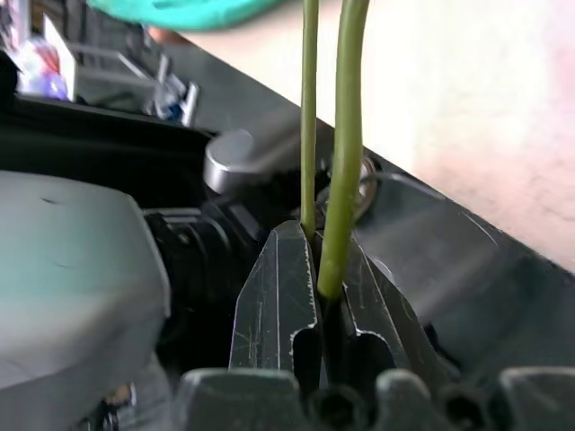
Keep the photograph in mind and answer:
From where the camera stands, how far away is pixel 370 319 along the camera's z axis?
0.197ft

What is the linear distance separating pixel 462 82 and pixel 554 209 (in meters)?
0.05

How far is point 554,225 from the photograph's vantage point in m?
0.11

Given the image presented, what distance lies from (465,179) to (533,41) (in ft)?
0.15

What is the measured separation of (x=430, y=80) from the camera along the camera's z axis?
0.13 m

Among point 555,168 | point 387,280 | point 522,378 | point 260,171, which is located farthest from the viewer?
point 260,171

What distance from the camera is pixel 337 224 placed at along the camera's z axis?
2.38 inches

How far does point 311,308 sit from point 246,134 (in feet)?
1.36

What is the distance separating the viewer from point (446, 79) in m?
0.13

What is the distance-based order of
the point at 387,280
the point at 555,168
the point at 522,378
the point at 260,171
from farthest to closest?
the point at 260,171, the point at 555,168, the point at 387,280, the point at 522,378

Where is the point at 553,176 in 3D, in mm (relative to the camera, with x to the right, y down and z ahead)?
(82, -12, 108)

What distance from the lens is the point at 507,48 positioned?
0.11 m

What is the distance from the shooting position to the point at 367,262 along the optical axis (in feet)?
0.23

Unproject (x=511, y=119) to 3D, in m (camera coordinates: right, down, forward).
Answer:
(0.073, -0.030, 0.113)

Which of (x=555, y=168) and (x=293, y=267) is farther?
(x=555, y=168)

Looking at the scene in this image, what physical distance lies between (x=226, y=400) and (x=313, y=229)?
0.05 metres

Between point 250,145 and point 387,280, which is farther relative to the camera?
point 250,145

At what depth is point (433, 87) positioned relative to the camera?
131 millimetres

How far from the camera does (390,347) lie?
0.186 feet

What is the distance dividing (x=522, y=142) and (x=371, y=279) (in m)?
0.08

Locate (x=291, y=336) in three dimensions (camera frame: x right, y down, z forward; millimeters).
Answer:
(1, 19, 56)

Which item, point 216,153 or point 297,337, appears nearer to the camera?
point 297,337
